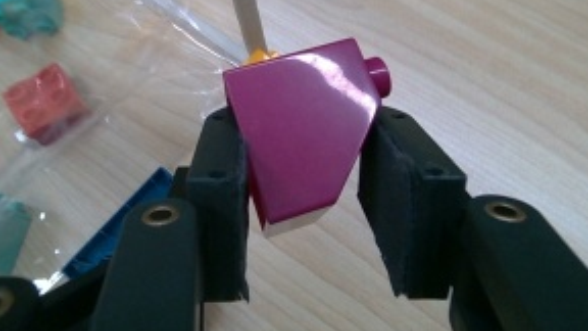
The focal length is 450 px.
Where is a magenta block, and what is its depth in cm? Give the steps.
Location: (305, 97)
Edge pixels: (299, 54), (336, 196)
Size in pixels = √((336 − 299)² + (196 − 54)²) = 147 px
Actual size ≈ 3.2 cm
Depth = focal length × actual size ÷ size in pixels = 450 × 3.2 ÷ 147 = 9.8 cm
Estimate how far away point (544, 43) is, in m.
0.24
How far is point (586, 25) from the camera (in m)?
0.24
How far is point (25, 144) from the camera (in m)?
0.24
